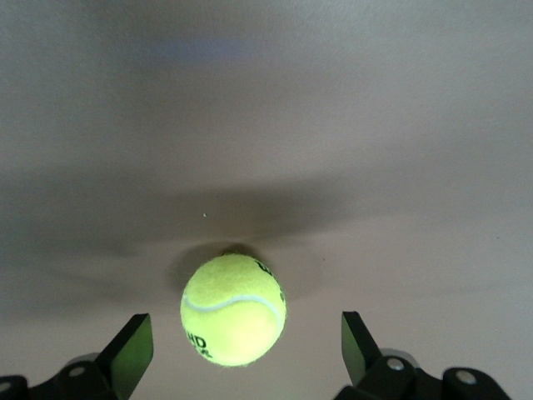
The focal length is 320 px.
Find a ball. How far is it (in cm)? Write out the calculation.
Position in the image: (234, 311)
Edges: (202, 265), (262, 355)
Size in pixels = √((262 - 202)² + (355 - 265)²) = 108 px
True size ≈ 6.4 cm
Distance from the camera = focal length × true size / size in pixels = 320 × 6.4 / 108 = 19.0 cm
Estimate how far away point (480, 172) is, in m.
0.20
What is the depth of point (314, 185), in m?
0.20
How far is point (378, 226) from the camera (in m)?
0.22
